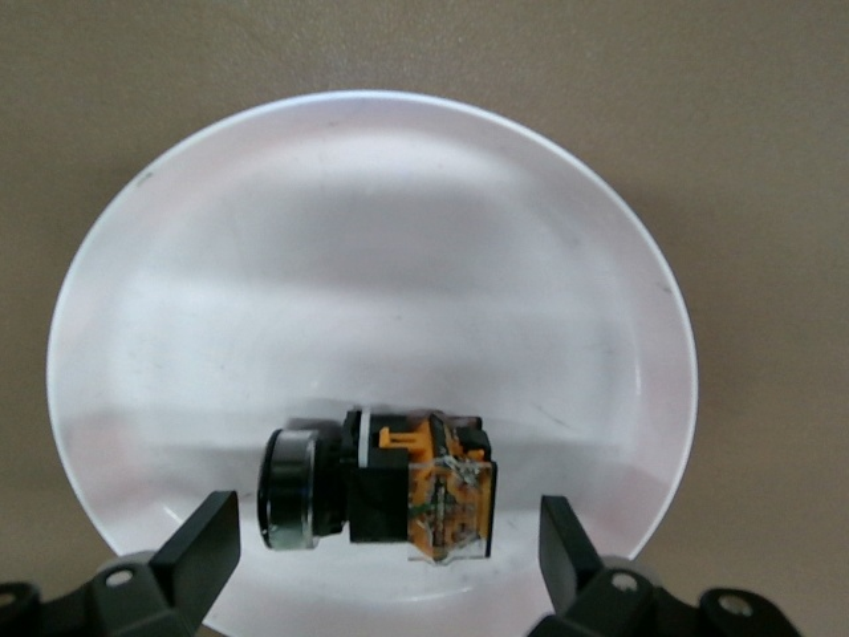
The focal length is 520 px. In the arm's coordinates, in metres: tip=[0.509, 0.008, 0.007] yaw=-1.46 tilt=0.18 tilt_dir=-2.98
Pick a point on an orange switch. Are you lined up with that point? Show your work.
Orange switch: at (399, 482)
Where the gripper would land: (393, 507)
Error right in the image ≈ 0.003 m
Error up in the image ≈ 0.021 m
Image right, in the arm's axes = (cos(yaw), sin(yaw)) = (cos(-1.46), sin(-1.46)) = (0.111, -0.994)
Image up, in the arm's axes = (-sin(yaw), cos(yaw)) = (0.994, 0.111)
Move = error right · image right + error up · image up = 0.003 · (0.111, -0.994) + 0.021 · (0.994, 0.111) = (0.021, -0.001) m
Target = tip + move = (0.509, 0.008) + (0.021, -0.001) = (0.530, 0.007) m
Distance to move = √(0.021² + (-0.001)²) = 0.021 m
Lined up (within 0.02 m)? 0.021 ≥ 0.02, so no
